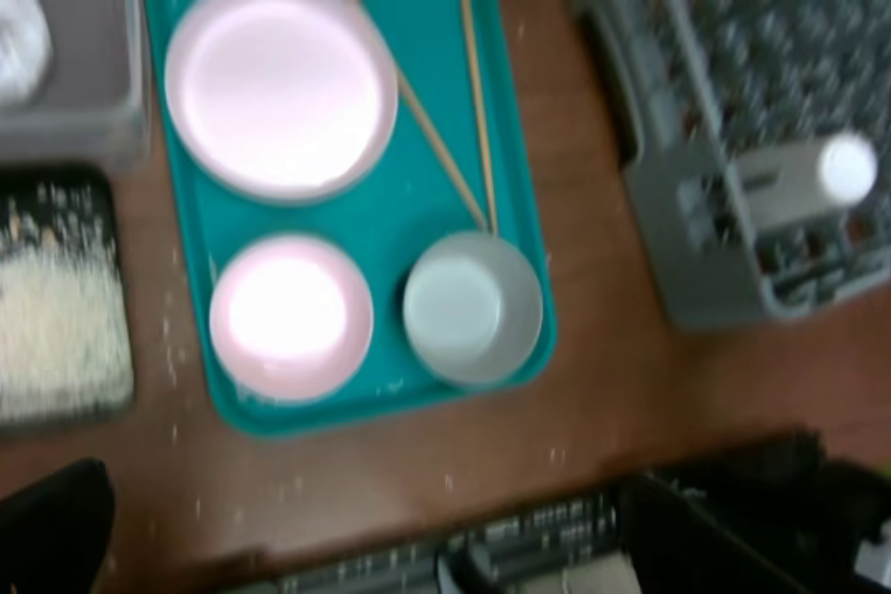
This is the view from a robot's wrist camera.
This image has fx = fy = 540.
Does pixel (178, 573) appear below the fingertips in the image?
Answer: Yes.
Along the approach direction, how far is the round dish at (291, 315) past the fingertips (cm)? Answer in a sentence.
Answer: The gripper's remaining advance to be level with the round dish at (291, 315) is 31.2 centimetres.
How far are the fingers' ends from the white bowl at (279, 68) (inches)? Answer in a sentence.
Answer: The gap from the gripper tips to the white bowl at (279, 68) is around 16.7 inches.
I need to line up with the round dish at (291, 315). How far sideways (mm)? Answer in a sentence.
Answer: To line the gripper up with the round dish at (291, 315), it needs to move 64 millimetres to the left.
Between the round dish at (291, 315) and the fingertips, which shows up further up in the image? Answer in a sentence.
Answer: The round dish at (291, 315) is further up in the image.
